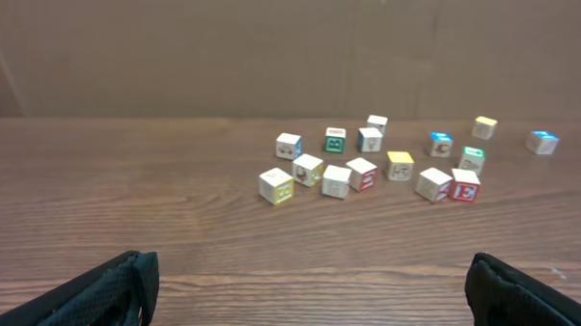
Question: To swap the bee cube at (x=431, y=186) and the lettered cube at (x=275, y=178), which way should someone at the camera slide the lettered cube at (x=275, y=178), right or left?
Answer: right

Question: To slide the bee cube at (x=431, y=186) away from the lettered cube at (x=275, y=178), which way should I push it, left or right, from the camera's view?
Answer: right

